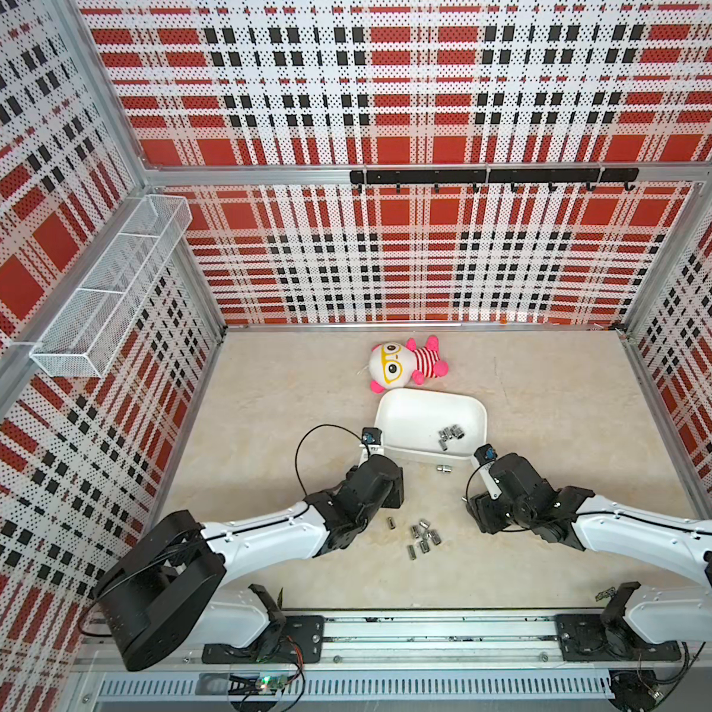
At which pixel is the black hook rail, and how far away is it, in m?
(396, 178), 0.898 m
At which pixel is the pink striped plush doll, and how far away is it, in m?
(392, 365), 1.053 m
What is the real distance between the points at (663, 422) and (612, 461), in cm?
21.9
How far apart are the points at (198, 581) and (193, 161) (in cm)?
83.3
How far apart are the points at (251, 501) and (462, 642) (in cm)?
49.7
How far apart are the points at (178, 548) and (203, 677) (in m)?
0.408
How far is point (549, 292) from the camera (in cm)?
121.5
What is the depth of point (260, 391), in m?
1.095
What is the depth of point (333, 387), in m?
1.102
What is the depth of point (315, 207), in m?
1.001
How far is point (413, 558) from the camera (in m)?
0.835
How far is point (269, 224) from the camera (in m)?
1.030
